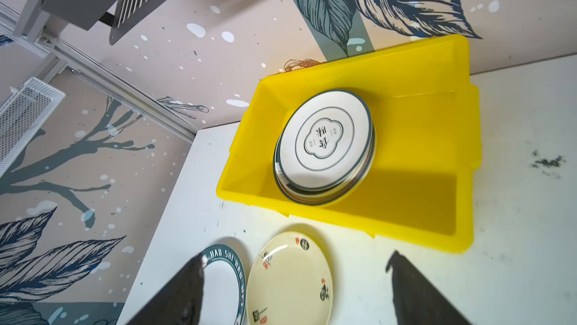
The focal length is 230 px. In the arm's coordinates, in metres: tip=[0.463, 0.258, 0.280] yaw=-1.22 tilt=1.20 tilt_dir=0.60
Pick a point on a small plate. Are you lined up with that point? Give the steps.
Small plate: at (289, 298)
Going straight down, the gripper lands at: (419, 305)
Error right in the picture: about -0.179 m
Error up in the picture: about 0.017 m
Picture right, in the arm's axes = (cos(yaw), sin(yaw)) = (cos(-1.22), sin(-1.22)) = (0.344, -0.939)
Picture up, in the arm's axes = (-sin(yaw), cos(yaw)) = (0.939, 0.344)
Move = error right * picture right + error up * picture up = -0.179 * (0.344, -0.939) + 0.017 * (0.939, 0.344) = (-0.046, 0.174) m
Goal = tip + move = (0.463, 0.258) + (-0.046, 0.174) = (0.417, 0.432) m
Distance to move = sqrt((-0.046)^2 + 0.174^2) = 0.180 m
Lined up (within 0.02 m)? 0.180 >= 0.02, so no
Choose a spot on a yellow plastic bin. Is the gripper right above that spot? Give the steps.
Yellow plastic bin: at (411, 201)
Going straight down, the gripper lands at: (419, 305)
Error right in the picture: about 0.026 m (measured parallel to the ground, though from here the point appears left of the landing spot)
Error up in the picture: about 0.109 m
Picture right, in the arm's axes = (cos(yaw), sin(yaw)) = (cos(-1.22), sin(-1.22)) = (0.344, -0.939)
Picture up, in the arm's axes = (-sin(yaw), cos(yaw)) = (0.939, 0.344)
Move = error right * picture right + error up * picture up = 0.026 * (0.344, -0.939) + 0.109 * (0.939, 0.344) = (0.111, 0.013) m
Goal = tip + move = (0.463, 0.258) + (0.111, 0.013) = (0.574, 0.271) m
Distance to move = sqrt(0.111^2 + 0.013^2) = 0.112 m
Lined up (within 0.02 m)? 0.112 >= 0.02, so no
